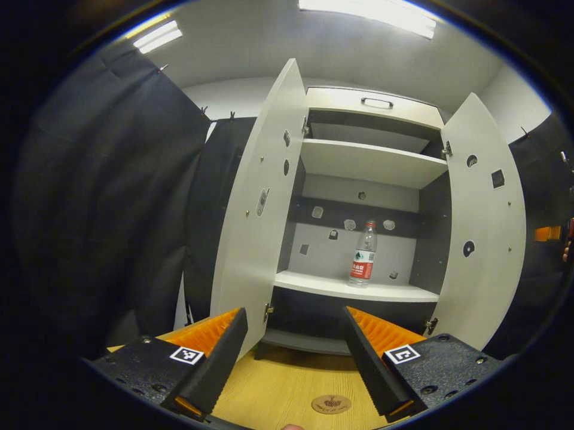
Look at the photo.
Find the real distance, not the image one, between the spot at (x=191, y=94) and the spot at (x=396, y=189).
Roughly 2141 millimeters in a straight line.

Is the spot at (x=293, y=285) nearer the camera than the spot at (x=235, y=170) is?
Yep.

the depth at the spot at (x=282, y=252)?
It's about 589 millimeters away.

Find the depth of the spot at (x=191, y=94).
About 1455 millimeters from the camera.

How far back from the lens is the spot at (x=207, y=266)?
972 millimeters from the camera.

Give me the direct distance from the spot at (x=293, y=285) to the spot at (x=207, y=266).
About 701 millimeters, straight-line.

